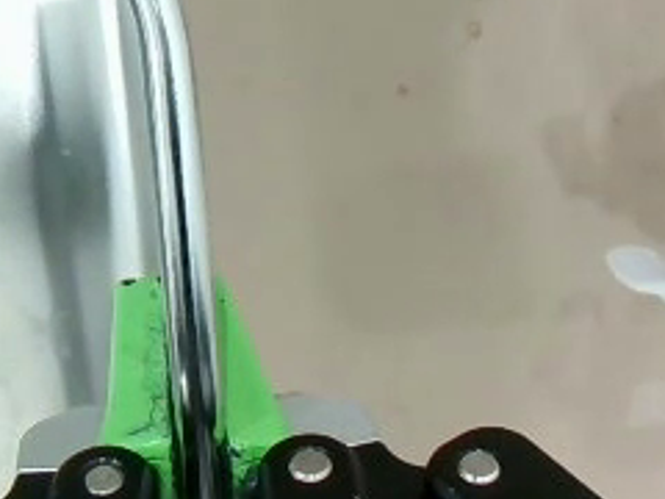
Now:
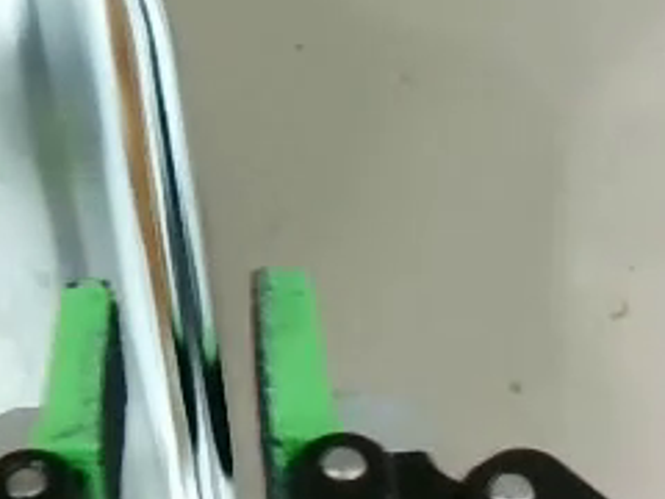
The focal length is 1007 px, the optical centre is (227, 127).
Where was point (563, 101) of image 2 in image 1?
out of view
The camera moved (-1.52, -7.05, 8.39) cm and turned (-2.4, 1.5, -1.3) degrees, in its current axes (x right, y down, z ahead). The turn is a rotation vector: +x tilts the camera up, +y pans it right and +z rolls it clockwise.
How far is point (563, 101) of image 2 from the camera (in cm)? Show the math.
In image 1: out of view, so can't triangulate
Estimated depth ≈ 16.7 cm
